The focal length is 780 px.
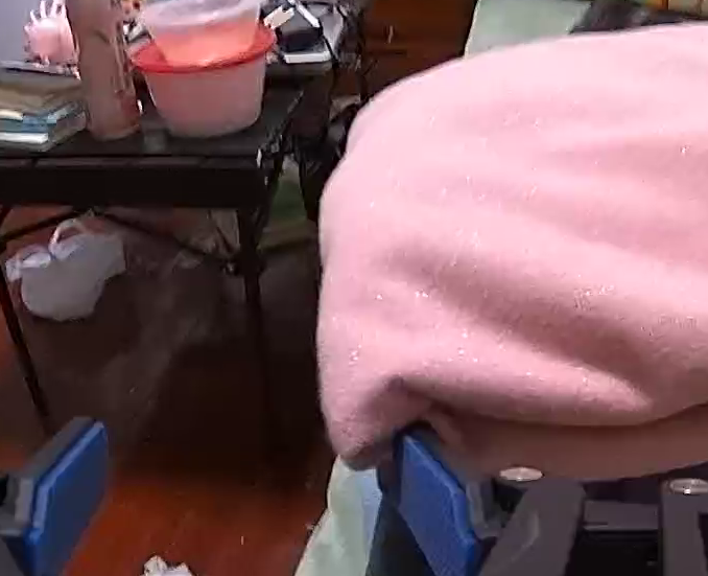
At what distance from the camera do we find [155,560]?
0.894 metres

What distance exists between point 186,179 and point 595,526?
0.674 meters

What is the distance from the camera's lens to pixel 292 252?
143.3cm

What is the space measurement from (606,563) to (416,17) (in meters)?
1.675

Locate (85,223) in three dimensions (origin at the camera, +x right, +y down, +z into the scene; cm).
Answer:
(-47.7, -11.4, 132.5)

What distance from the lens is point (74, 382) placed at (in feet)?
3.891

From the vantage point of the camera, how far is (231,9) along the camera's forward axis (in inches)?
28.28

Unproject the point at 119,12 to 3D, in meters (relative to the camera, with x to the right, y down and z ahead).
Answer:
(-0.231, -0.277, 0.721)

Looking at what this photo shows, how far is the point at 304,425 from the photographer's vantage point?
3.641 feet

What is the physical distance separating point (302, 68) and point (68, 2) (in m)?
0.285

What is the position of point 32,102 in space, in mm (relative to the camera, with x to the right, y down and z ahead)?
(-336, -195, 755)

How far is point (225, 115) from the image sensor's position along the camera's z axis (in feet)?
2.460

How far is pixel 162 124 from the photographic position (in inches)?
31.12

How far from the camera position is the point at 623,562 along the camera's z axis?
9.3 centimetres

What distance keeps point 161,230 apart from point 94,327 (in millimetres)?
219

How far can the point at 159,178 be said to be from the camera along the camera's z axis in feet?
2.399
